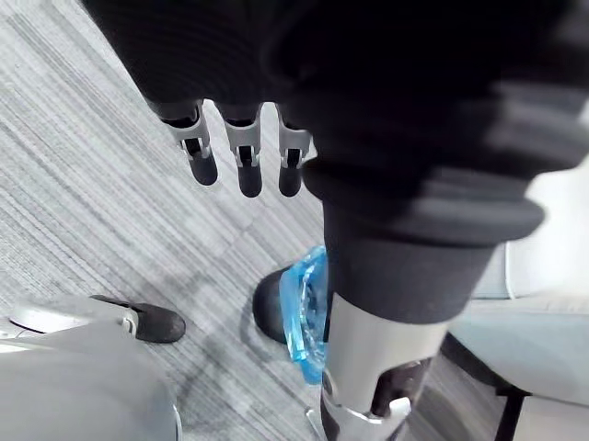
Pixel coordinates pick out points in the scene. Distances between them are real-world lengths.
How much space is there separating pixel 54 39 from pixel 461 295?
83.4 centimetres

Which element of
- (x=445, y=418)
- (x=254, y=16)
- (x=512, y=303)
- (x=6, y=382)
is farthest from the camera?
(x=445, y=418)

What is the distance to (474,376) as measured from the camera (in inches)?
37.04

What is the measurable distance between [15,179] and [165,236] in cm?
26.4

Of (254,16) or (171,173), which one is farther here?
(171,173)

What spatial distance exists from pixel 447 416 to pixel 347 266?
3.451 ft

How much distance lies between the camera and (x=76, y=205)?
0.528 m

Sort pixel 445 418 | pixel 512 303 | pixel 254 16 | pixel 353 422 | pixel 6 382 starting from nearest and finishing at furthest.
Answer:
pixel 254 16 < pixel 353 422 < pixel 6 382 < pixel 512 303 < pixel 445 418

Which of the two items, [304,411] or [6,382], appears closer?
[6,382]

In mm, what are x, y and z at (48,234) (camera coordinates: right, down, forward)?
(-454, 9, 502)

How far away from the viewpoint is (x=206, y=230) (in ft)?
2.054

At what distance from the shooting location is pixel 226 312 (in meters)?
0.614

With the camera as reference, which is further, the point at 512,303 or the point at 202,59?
the point at 512,303

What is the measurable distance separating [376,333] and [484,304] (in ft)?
2.298

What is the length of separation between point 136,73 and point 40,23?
30.57 inches

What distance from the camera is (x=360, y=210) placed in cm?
6.0

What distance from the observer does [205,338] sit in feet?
1.923

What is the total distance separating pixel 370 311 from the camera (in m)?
0.069

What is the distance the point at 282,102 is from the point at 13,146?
684 mm

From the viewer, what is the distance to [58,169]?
52.5 cm

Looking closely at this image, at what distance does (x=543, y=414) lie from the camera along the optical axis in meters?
0.891

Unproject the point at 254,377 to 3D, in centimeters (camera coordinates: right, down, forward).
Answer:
(-10.2, 32.6, 61.5)

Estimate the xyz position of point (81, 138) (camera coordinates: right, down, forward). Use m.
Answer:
(-0.432, -0.181, 0.549)
